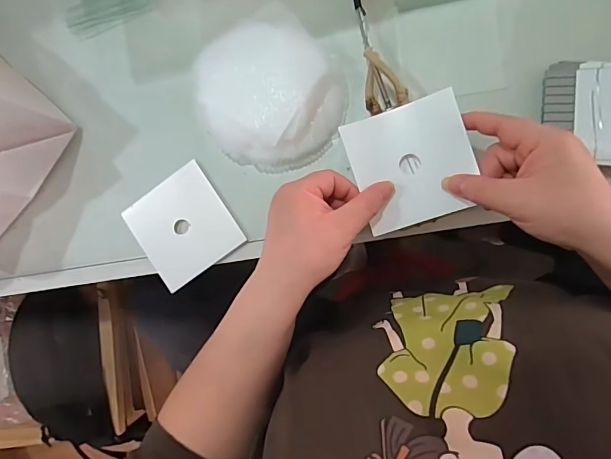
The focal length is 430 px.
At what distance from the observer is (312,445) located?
259mm

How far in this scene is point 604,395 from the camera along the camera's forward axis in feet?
0.735

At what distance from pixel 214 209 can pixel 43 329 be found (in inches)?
14.19

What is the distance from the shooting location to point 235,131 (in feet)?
1.319

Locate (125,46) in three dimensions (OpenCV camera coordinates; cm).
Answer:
(-19.3, -19.5, 44.9)

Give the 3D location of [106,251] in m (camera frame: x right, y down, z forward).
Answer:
(-0.208, 0.023, 0.443)

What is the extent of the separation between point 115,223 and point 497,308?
367 mm

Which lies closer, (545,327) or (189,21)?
(545,327)

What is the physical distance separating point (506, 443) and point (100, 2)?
52.9cm

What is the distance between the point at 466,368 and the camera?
26.8 cm

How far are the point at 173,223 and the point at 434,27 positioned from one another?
0.316 m

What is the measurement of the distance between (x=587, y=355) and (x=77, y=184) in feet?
1.548

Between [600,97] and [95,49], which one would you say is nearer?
[600,97]

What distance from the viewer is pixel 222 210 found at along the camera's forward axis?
0.428 metres

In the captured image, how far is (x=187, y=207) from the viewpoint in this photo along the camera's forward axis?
0.433m

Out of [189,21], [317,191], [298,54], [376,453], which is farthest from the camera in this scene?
[189,21]

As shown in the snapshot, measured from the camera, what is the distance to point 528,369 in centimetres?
25.4

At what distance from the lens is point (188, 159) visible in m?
0.436

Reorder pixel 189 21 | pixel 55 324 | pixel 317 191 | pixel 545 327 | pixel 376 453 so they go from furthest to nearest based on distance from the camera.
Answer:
pixel 55 324 → pixel 189 21 → pixel 317 191 → pixel 545 327 → pixel 376 453

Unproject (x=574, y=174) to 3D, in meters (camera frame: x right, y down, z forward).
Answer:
(0.178, -0.036, 0.285)

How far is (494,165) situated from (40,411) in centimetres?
69.2

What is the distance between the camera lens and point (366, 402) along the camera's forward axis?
0.265 metres

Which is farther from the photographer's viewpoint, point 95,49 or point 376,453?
point 95,49
